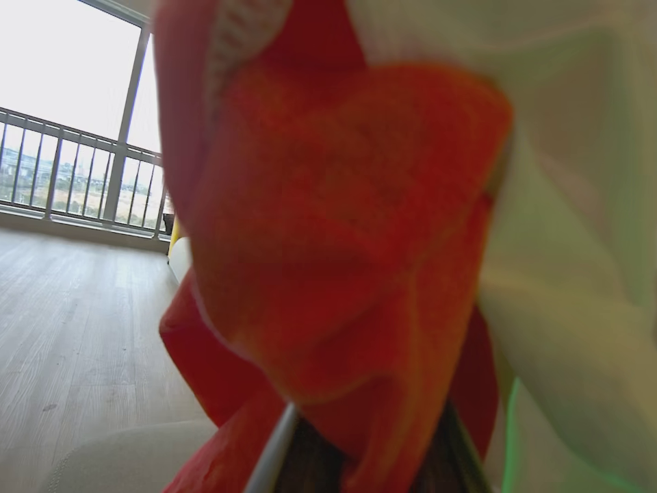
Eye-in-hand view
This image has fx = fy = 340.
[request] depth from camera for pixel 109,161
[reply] 123.7 in
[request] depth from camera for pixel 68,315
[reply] 64.3 in
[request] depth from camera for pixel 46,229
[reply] 117.6 in
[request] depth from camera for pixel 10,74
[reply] 108.8 in
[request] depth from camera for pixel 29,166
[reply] 115.5 in
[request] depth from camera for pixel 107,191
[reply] 126.4 in
